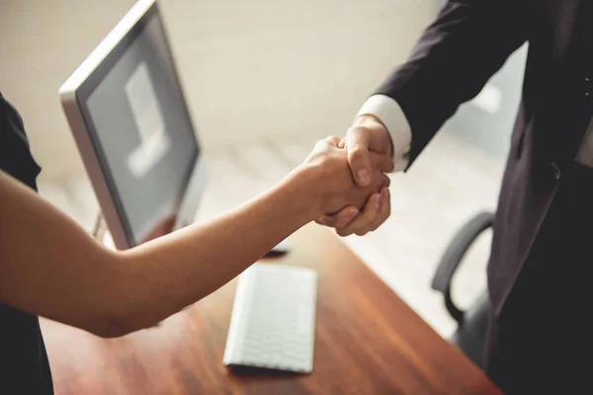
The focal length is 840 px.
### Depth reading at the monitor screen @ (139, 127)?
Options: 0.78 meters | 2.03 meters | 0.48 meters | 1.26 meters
1.26 meters

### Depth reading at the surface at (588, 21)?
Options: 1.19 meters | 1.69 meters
1.19 meters

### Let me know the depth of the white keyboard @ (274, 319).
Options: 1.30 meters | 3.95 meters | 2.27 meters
1.30 meters

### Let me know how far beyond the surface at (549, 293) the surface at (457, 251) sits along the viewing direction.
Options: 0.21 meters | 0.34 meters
0.21 meters

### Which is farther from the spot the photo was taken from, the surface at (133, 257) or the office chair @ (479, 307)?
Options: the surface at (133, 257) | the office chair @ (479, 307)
the office chair @ (479, 307)

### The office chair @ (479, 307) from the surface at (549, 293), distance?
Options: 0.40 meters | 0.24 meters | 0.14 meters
0.24 meters

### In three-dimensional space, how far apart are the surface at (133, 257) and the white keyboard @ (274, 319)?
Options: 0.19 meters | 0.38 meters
0.38 meters

